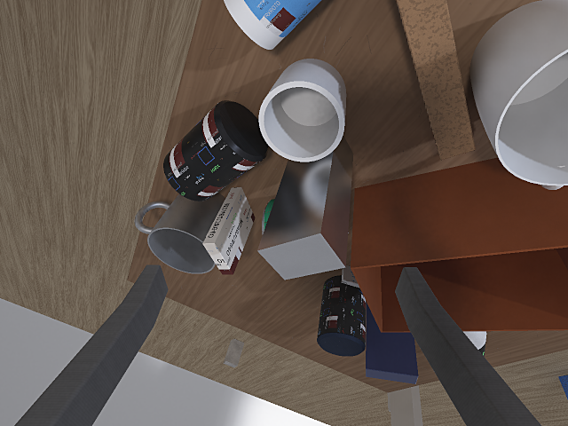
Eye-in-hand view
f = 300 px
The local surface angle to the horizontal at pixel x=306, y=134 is 88°.
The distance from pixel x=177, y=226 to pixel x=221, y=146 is 13.8 centimetres.
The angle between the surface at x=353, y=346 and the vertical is 89°.
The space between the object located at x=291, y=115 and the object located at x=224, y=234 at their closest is 12.4 centimetres.
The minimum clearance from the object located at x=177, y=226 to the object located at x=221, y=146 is 2.8 centimetres.
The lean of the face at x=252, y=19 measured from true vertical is 85°.
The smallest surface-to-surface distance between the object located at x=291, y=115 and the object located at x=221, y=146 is 2.3 centimetres.
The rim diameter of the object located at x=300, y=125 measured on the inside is 6.9 centimetres.
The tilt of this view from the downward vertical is 45°.
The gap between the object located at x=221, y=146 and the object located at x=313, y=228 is 2.4 centimetres.
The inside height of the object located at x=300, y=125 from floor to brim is 6.2 centimetres.
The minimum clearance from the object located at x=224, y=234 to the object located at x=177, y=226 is 1.1 centimetres.
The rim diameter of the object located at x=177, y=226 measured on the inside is 9.2 centimetres.
